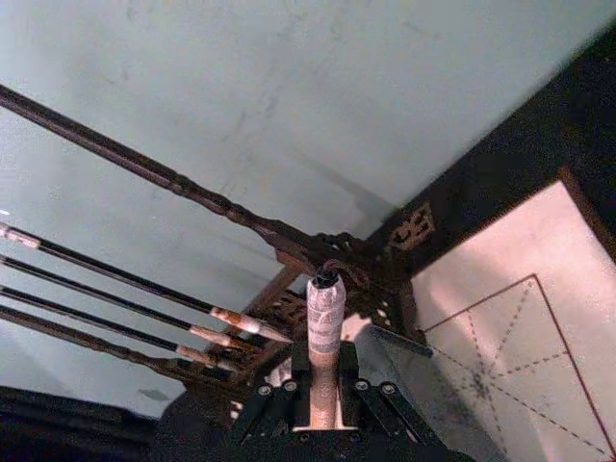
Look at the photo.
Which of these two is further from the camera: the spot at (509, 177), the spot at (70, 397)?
The spot at (70, 397).
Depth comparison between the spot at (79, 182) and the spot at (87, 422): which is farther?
The spot at (87, 422).
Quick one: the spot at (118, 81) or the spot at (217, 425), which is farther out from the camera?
The spot at (217, 425).
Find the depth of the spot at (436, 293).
~29.3 cm.
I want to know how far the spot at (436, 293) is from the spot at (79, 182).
~37.0 cm.
